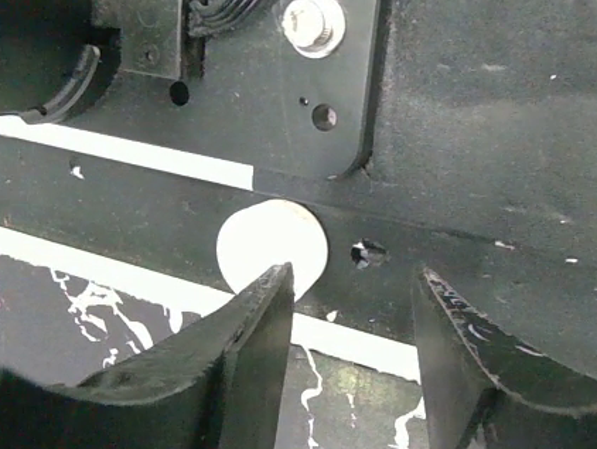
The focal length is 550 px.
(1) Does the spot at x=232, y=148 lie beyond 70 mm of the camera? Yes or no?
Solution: yes
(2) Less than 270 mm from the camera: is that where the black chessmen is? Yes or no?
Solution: I'd need a view that shows the black chessmen, and this one doesn't.
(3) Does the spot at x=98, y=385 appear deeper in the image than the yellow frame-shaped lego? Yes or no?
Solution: I don't see a yellow frame-shaped lego.
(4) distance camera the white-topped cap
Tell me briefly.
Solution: Maybe 170 mm.
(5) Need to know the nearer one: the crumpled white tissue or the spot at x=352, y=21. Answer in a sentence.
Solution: I can't see the crumpled white tissue here.
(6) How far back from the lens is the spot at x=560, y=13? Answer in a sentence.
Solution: The camera is 106 mm from the spot at x=560, y=13.
